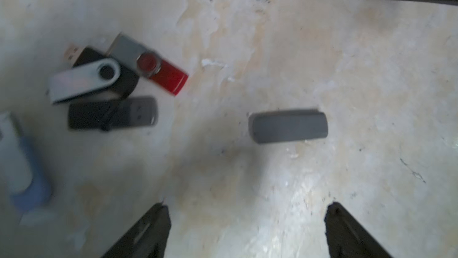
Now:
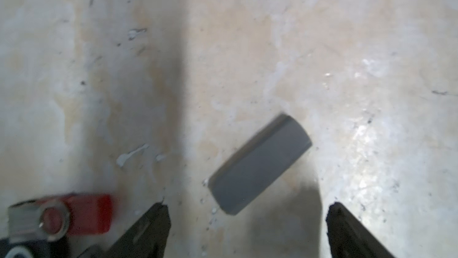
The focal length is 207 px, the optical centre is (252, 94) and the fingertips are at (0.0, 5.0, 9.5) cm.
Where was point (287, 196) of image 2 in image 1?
[292, 157]
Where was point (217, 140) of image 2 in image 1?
[271, 95]
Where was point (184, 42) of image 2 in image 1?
[288, 27]
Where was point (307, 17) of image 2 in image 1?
[361, 69]
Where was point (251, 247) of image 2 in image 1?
[253, 171]
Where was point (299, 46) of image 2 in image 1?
[348, 80]
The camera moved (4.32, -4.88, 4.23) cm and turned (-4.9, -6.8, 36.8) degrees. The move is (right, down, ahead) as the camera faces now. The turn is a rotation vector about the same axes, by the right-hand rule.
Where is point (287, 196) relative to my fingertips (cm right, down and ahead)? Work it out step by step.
Same point in image 1: (292, 157)
Lens distortion: small
Corrected for the turn = (292, 157) rotated by (4.9, 6.8, -36.8) degrees = (341, 97)
Parallax in y = 97 - 196 = -99 px
Pixels from centre = 97 - 94 = 3 px
Depth = (focal length * move down - pixels from centre * move ahead) / parallax = (207 * (-4.88) - 3 * 4.23) / (-99) = (-1010.16 - 12.69) / (-99) = -1022.85 / (-99) = 10.3 cm
Right of the camera ≈ 1.8 cm
Down from the camera ≈ 4.7 cm
From the fingertips = (right, down, depth) - fingertips = (1.8, 4.7, 10.3) - (0.0, 5.0, 9.5) = (1.8, -0.3, 0.8) cm
Between the fingers? maybe
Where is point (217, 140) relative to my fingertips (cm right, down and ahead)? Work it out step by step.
Same point in image 1: (271, 95)
Lens distortion: small
Corrected for the turn = (271, 95) rotated by (4.9, 6.8, -36.8) degrees = (286, 59)
Parallax in y = 59 - 140 = -81 px
Pixels from centre = 59 - 94 = -35 px
Depth = (focal length * move down - pixels from centre * move ahead) / parallax = (207 * (-4.88) - (-35) * 4.23) / (-81) = (-1010.16 - (-148.05)) / (-81) = -862.11 / (-81) = 10.6 cm
Right of the camera ≈ -1.8 cm
Down from the camera ≈ 2.2 cm
From the fingertips = (right, down, depth) - fingertips = (-1.8, 2.2, 10.6) - (0.0, 5.0, 9.5) = (-1.8, -2.8, 1.1) cm
Between the fingers? no
